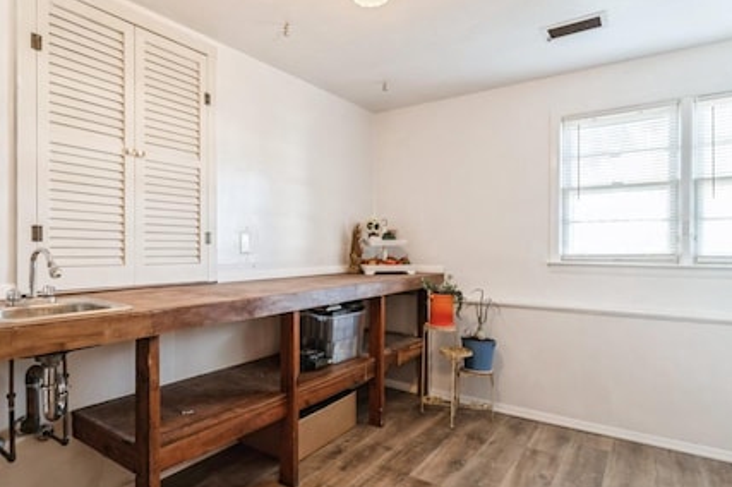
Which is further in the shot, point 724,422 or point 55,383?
point 724,422

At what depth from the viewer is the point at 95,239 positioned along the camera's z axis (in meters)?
1.98

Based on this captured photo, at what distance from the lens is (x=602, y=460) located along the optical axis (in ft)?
8.95

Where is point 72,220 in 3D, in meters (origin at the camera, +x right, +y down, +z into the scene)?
(-1.32, -0.10, 1.89)

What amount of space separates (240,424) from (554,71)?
9.98ft

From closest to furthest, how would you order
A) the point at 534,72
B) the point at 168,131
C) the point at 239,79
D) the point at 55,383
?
the point at 55,383 → the point at 168,131 → the point at 239,79 → the point at 534,72

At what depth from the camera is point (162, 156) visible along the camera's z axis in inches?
90.1

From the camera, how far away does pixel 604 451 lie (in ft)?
9.35

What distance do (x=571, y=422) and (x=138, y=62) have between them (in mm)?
3504

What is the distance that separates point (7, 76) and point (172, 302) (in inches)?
45.1

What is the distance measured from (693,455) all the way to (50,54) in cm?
405

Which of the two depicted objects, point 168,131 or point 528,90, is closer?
point 168,131

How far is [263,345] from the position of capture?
9.64ft

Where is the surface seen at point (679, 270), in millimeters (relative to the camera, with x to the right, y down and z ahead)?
(1935, 168, 2974)

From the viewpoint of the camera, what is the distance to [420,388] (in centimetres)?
359

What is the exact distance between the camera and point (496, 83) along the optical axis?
3446 millimetres

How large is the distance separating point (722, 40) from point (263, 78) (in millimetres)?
2804

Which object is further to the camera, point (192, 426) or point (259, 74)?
point (259, 74)

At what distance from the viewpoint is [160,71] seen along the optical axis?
7.48 ft

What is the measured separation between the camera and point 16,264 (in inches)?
67.2

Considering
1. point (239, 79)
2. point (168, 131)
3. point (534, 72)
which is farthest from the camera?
point (534, 72)

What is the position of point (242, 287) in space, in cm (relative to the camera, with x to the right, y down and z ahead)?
(-70, 25, 244)

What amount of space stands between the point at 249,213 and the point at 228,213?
0.17 meters
